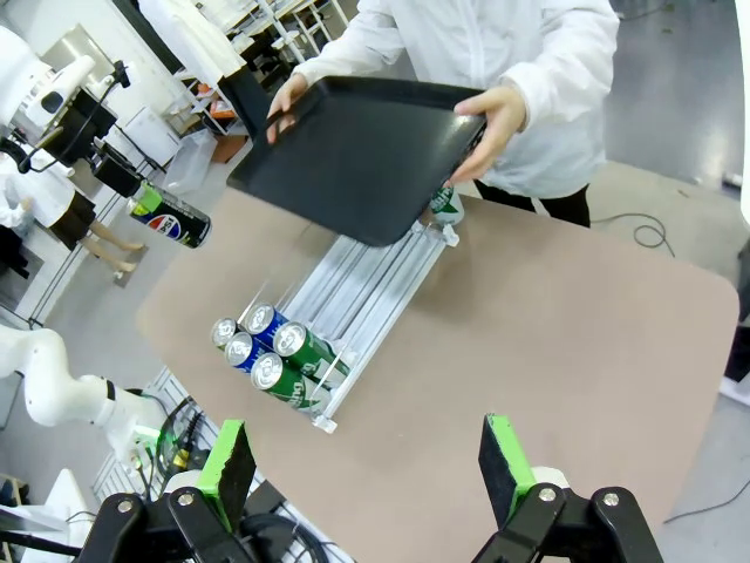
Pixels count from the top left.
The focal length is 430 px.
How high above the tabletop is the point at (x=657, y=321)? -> Its height is 0.0 inches.
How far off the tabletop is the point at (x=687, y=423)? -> It's 0.0 inches up.
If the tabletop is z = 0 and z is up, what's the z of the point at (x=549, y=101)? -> Its height is 9.2 inches.
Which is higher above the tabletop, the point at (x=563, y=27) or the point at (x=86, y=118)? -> The point at (x=86, y=118) is higher.
